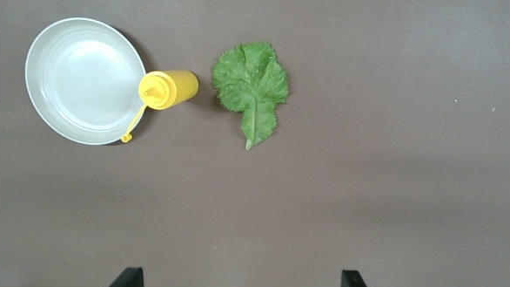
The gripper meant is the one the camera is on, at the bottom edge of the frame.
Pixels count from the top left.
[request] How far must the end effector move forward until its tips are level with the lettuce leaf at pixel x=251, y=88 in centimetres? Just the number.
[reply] 38.8
